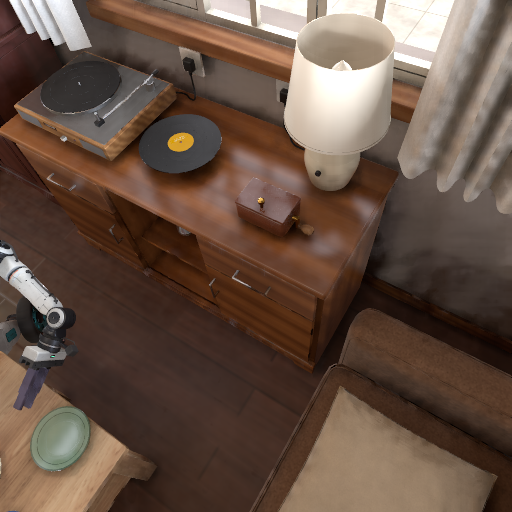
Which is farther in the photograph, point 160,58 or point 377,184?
point 160,58

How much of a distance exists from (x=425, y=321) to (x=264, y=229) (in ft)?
3.193

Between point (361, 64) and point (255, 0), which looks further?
point (255, 0)

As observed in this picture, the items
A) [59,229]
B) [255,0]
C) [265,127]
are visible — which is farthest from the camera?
[59,229]

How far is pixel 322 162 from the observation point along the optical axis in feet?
3.666

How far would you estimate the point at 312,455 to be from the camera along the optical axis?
106.9 centimetres

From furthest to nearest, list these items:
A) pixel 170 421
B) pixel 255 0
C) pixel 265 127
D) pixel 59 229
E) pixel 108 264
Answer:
pixel 59 229, pixel 108 264, pixel 170 421, pixel 265 127, pixel 255 0

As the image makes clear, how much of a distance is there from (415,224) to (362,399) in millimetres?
605

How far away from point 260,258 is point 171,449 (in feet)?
2.979

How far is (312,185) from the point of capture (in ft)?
4.056

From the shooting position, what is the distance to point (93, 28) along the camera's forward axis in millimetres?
1575

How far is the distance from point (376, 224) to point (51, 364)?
3.572 feet

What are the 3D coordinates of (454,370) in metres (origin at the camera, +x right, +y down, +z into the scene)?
(0.500, 0.288, 1.073)

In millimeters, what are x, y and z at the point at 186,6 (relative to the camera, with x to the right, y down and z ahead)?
(-219, -787, 1343)

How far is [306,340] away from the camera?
55.49 inches

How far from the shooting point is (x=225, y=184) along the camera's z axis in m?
1.261

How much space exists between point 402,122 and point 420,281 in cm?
73.2

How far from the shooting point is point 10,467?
3.887 ft

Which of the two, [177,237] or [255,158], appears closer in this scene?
[255,158]

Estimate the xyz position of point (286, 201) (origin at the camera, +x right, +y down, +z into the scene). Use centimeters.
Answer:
(8.0, -14.3, 111.5)

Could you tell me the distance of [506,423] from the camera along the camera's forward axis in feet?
3.378

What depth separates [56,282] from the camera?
1.993 m

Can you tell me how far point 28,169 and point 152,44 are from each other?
3.171ft
